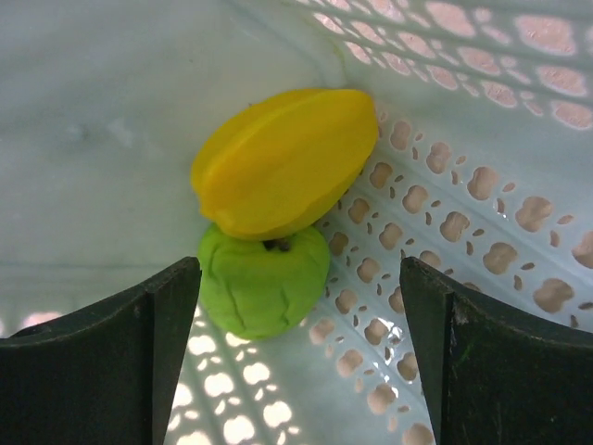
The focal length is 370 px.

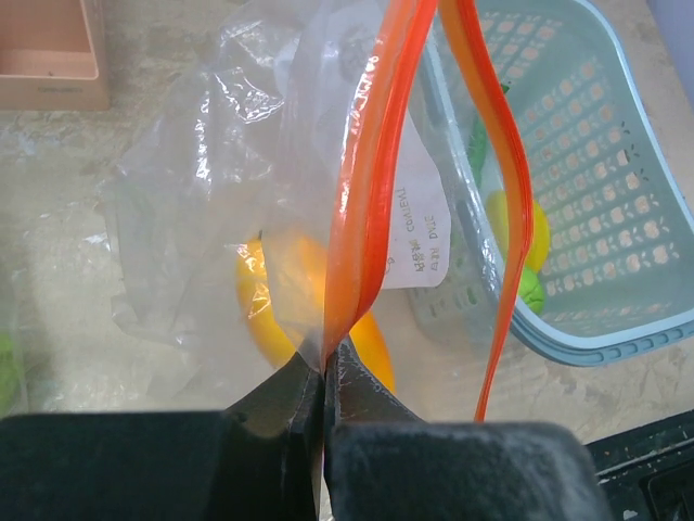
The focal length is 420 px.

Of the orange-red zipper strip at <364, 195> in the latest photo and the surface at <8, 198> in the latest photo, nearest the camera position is the orange-red zipper strip at <364, 195> in the latest photo.
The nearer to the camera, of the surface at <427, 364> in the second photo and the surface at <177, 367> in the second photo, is the surface at <177, 367> in the second photo.
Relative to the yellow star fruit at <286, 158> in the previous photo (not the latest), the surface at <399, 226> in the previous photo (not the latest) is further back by three centimetres.
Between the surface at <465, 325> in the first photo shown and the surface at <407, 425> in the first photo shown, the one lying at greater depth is the surface at <407, 425> in the first photo shown.
